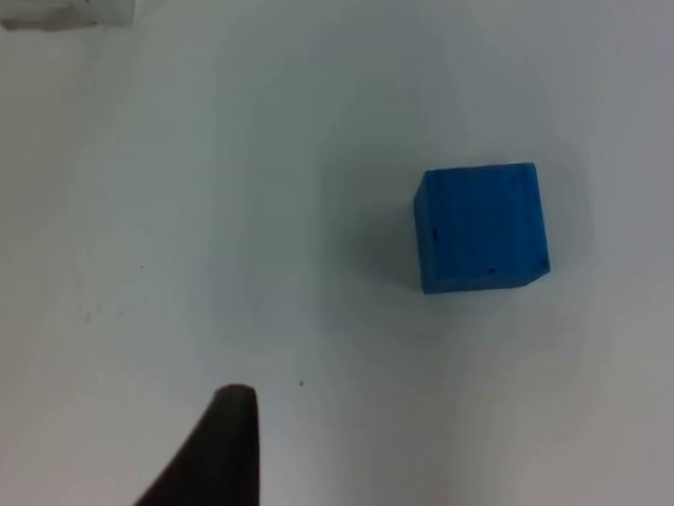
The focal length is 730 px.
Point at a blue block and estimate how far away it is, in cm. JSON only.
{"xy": [480, 229], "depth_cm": 31.7}
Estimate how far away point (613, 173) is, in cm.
37.0
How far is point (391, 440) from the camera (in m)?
0.35
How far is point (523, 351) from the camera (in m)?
0.36
